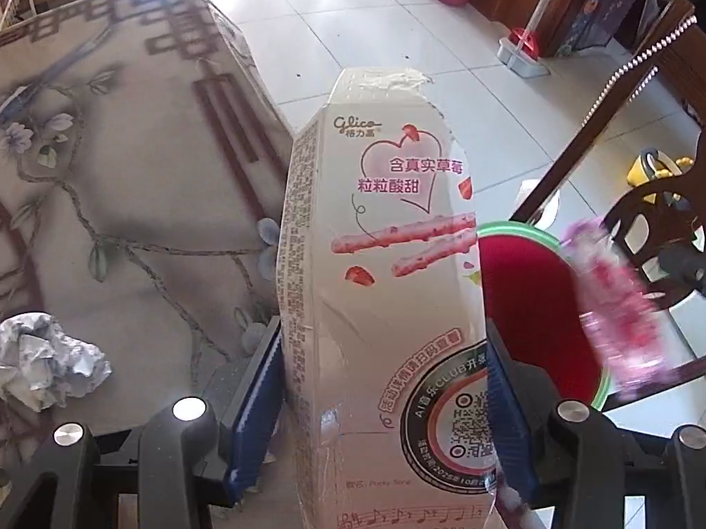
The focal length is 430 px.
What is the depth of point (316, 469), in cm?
8.5
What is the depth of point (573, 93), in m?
1.972
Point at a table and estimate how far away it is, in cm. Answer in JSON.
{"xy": [119, 187], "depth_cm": 29.6}
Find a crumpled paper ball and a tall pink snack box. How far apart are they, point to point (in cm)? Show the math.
Crumpled paper ball: at (43, 360), depth ~ 17.5 cm
Tall pink snack box: at (383, 312), depth ~ 9.1 cm
Difference across the image ~ 20.1 cm
Depth difference = 17.5 - 9.1 = 8.4 cm
Straight-line distance = sqrt(difference across the image**2 + depth difference**2) = sqrt(20.1**2 + 8.4**2) = 21.8 cm
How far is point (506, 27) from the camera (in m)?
2.186
